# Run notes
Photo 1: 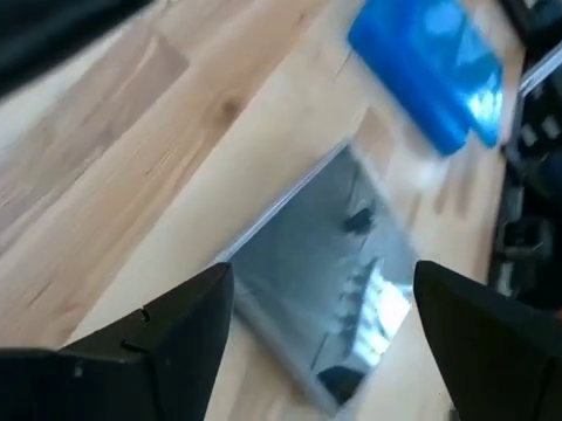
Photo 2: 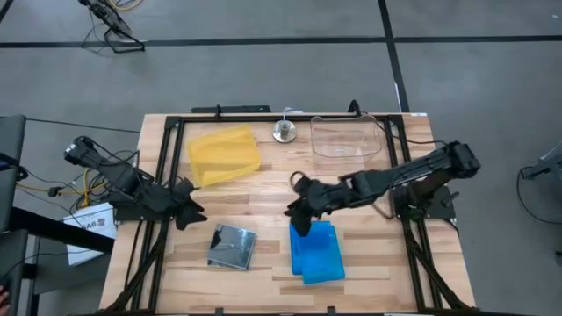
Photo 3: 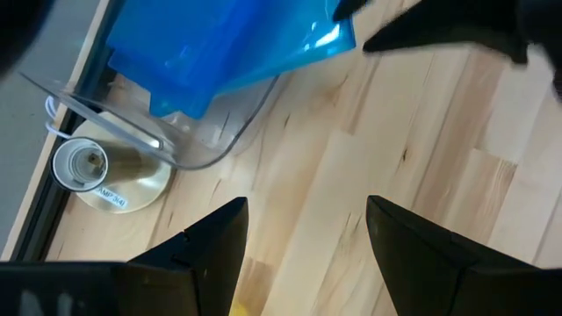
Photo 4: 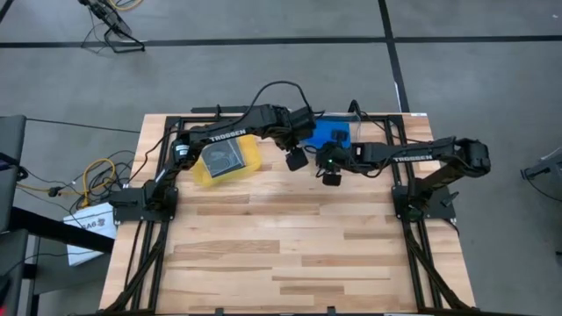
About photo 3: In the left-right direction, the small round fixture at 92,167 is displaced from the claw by 15.5 centimetres to the left.
